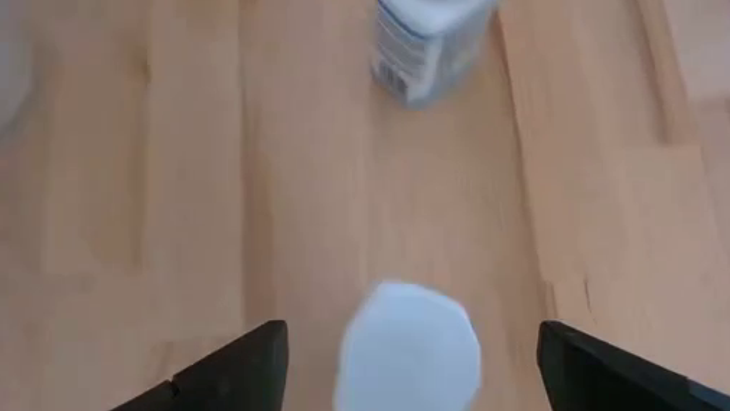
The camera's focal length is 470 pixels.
the white bottle at (430, 26) horizontal side vs hand	right
fingertip advance needed to reach the white bottle at (430, 26) (centimetres)	10.7
